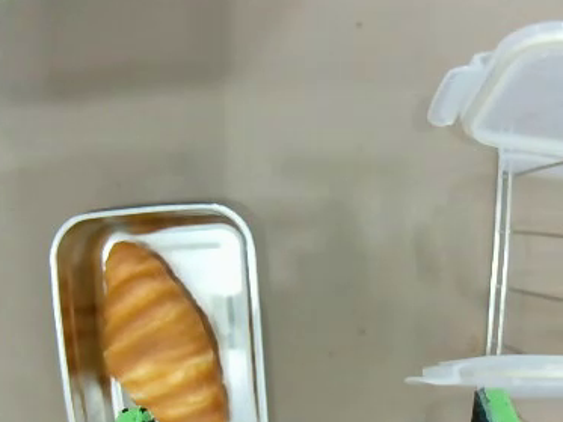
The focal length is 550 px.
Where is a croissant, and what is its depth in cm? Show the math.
Pixel: (159, 339)
Edge pixels: (105, 355), (213, 335)
Apparent span = √((213 − 105)² + (355 − 335)²) = 110 px
Real span ≈ 7.1 cm
Distance = focal length × real span / apparent span = 550 × 7.1 / 110 = 35.5 cm
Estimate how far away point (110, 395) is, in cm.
37.1
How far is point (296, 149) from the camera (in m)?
0.36
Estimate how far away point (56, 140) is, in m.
0.36
